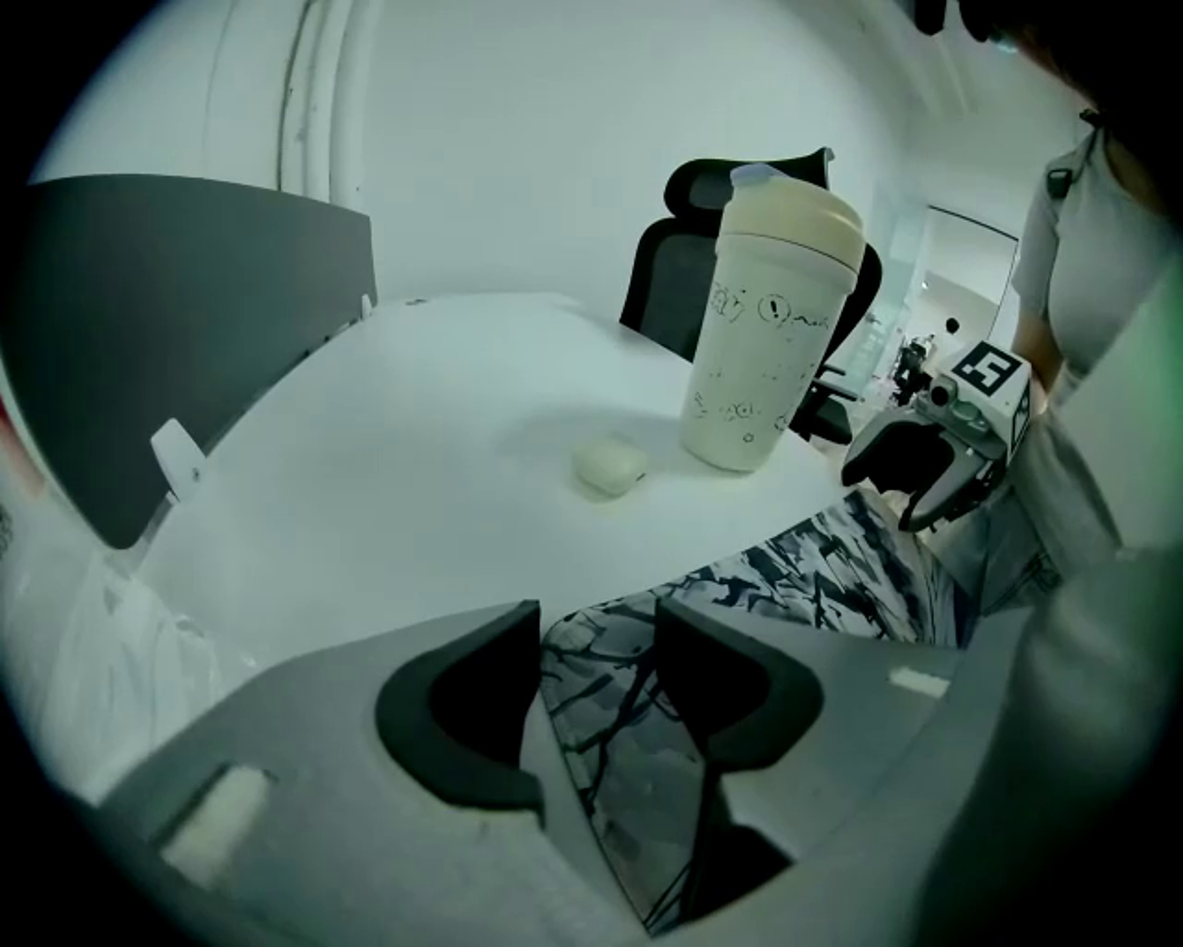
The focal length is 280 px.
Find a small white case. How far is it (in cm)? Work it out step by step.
Location: (609, 463)
Edge pixels: (583, 442), (635, 487)
Size in the image = sqrt((635 - 583)^2 + (487 - 442)^2) = 69 px
Physical size ≈ 4.3 cm
Distance = focal length * physical size / size in the image = 280 * 4.3 / 69 = 17.4 cm
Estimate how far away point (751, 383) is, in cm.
15.4
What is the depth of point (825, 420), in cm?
102.0
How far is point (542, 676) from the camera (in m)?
0.088
